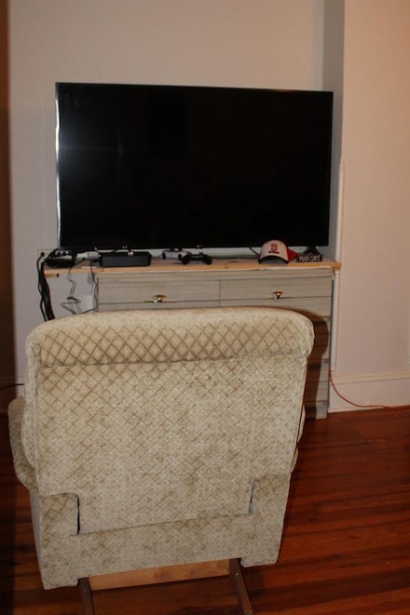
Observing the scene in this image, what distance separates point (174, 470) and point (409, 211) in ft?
8.18

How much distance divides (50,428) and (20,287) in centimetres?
219

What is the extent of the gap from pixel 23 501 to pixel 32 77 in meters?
2.13

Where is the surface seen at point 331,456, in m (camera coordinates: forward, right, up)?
(3.23, 0.60, -0.71)

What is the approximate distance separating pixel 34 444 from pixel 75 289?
216cm

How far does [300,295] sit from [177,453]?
6.27ft

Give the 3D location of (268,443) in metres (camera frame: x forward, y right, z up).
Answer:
(1.83, 0.17, -0.36)

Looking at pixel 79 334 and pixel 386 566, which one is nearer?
pixel 79 334

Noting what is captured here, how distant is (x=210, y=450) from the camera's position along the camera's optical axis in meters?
1.80

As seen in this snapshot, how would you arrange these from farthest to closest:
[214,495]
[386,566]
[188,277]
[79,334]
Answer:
1. [188,277]
2. [386,566]
3. [214,495]
4. [79,334]

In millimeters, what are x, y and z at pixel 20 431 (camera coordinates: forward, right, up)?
(1904, -508, -340)

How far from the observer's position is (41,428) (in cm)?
166

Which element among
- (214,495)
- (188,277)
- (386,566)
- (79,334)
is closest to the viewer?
(79,334)

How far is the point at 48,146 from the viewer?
3614 mm

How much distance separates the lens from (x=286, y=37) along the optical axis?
3.76m

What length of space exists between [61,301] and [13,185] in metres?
0.68

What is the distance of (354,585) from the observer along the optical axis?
7.35 ft

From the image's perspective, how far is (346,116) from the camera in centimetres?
358

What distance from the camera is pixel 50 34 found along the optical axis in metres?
3.52

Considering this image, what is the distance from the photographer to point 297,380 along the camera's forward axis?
1.78 metres

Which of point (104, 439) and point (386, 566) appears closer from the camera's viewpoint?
point (104, 439)

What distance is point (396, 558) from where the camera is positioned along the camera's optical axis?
94.2 inches

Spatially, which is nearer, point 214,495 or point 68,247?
point 214,495
